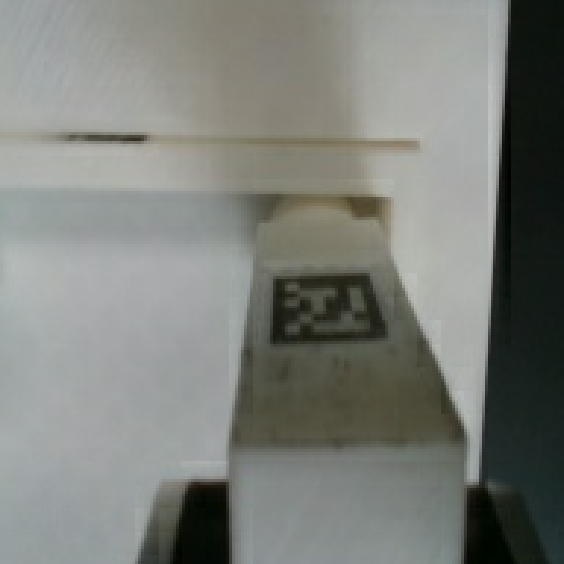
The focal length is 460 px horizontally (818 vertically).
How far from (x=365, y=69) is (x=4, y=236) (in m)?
0.113

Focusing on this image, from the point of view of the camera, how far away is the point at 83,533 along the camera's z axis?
0.537 ft

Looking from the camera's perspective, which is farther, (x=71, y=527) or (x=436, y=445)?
(x=71, y=527)

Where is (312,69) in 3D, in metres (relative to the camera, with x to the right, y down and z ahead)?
(0.008, -0.029, 0.112)

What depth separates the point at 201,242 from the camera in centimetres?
14.6

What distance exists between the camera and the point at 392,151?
0.377 ft

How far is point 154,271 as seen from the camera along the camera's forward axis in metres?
0.148

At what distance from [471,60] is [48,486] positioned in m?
0.151

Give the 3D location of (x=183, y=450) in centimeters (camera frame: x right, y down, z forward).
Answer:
(-3.3, 3.2, 15.8)

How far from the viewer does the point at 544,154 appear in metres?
0.141

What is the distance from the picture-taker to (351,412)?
62mm

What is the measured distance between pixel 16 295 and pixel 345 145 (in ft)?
0.350

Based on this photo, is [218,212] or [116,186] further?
[218,212]

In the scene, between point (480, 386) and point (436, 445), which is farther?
point (480, 386)

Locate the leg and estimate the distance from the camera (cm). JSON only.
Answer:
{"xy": [339, 386], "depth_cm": 6.6}

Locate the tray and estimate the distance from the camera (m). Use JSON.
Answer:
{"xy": [148, 63], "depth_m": 0.113}

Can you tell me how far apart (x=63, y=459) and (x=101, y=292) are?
0.120 feet

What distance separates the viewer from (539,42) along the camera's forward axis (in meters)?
0.135

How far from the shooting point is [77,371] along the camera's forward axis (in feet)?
0.505
